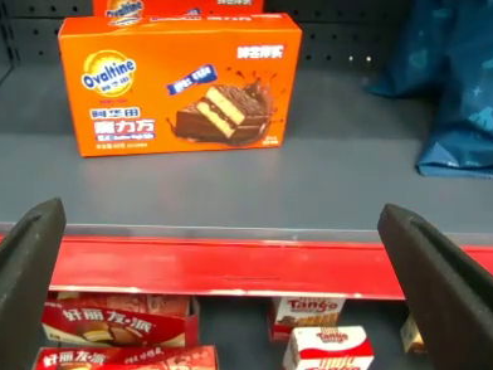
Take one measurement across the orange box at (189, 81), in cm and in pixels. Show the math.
Real size ≈ 18.0 cm
Edge pixels: (68, 88), (293, 76)
Size in pixels = √((293 - 68)² + (88 - 76)²) = 225 px
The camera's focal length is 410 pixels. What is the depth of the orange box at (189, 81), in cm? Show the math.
Distance = focal length × real size / size in pixels = 410 × 18.0 / 225 = 32.8 cm
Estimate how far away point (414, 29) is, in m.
0.413
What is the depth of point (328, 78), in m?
0.495
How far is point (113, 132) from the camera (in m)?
0.346
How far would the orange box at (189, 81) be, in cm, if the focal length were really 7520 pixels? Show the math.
Distance = focal length × real size / size in pixels = 7520 × 18.0 / 225 = 601.6 cm
